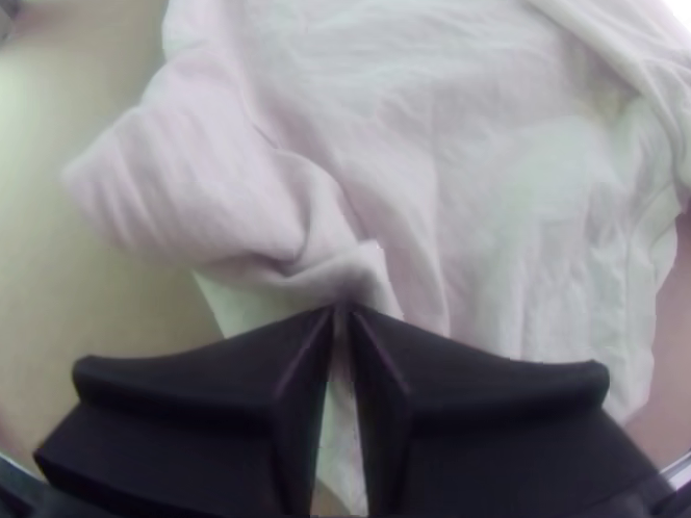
### depth of pixel (229, 195)
Report lengths in inches.
Looks like 4.3 in.

### closest to cam between pixel (60, 65) and pixel (496, 270)?
Pixel (496, 270) is the nearer one.

### Looking at this photo, is pixel (517, 129) farther from the camera than pixel (606, 343)? Yes or no?
Yes

### For this image, determine the depth of pixel (402, 150). Report lengths in inches.
It's roughly 5.3 in from the lens.

### Can you tell if pixel (136, 121) is more than 2 in away from the camera? Yes or no?
Yes

### What's the length of the vector from pixel (606, 343) to pixel (402, 150), in inches?
Close to 4.7 in.

### How far off is pixel (496, 270) from pixel (229, 195), in inches?
Around 3.9 in.

